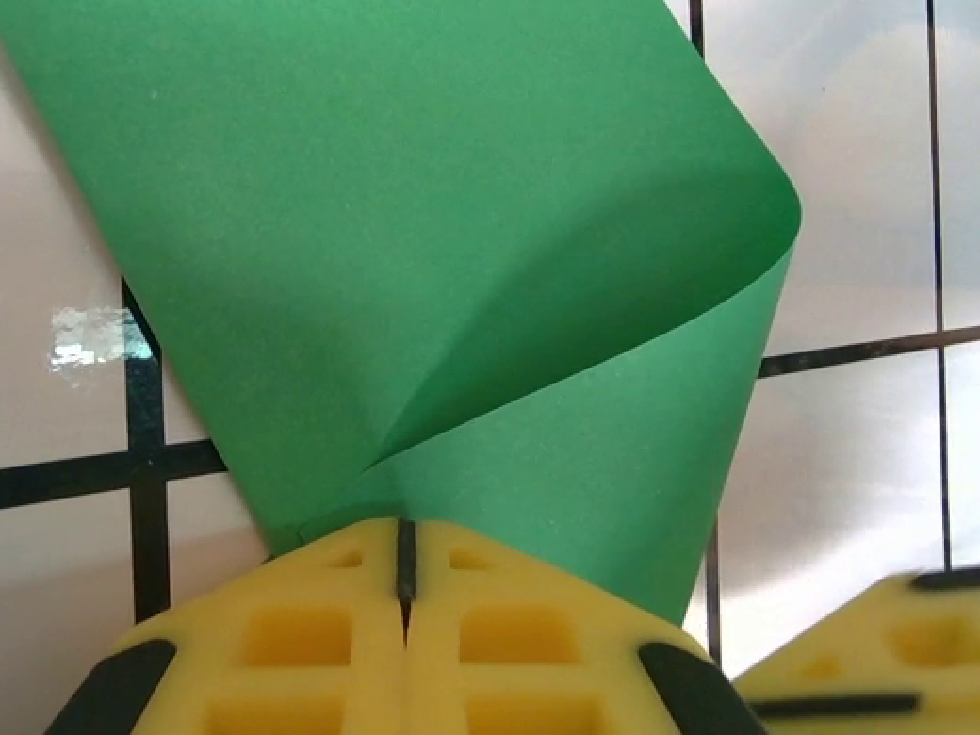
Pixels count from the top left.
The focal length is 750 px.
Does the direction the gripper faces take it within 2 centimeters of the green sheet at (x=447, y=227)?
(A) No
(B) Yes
A
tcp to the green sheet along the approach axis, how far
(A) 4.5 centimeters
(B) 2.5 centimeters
B
